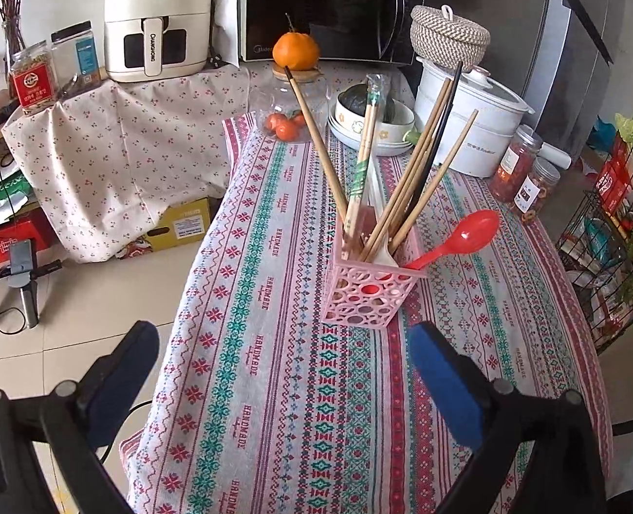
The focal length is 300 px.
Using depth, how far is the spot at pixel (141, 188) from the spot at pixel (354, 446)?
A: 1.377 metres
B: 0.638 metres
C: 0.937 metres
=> B
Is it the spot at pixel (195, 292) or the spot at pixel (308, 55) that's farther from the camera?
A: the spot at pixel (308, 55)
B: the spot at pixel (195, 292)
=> A
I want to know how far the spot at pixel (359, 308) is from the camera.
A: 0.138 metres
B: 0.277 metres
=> B
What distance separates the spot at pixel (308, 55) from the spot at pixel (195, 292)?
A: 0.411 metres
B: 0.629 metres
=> A
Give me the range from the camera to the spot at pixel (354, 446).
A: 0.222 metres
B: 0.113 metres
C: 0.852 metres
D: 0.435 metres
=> A
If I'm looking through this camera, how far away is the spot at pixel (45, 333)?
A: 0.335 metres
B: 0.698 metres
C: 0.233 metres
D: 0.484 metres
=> D
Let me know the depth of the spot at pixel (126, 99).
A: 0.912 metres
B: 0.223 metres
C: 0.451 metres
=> C
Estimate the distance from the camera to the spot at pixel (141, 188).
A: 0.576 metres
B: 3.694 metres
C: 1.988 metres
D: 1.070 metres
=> A
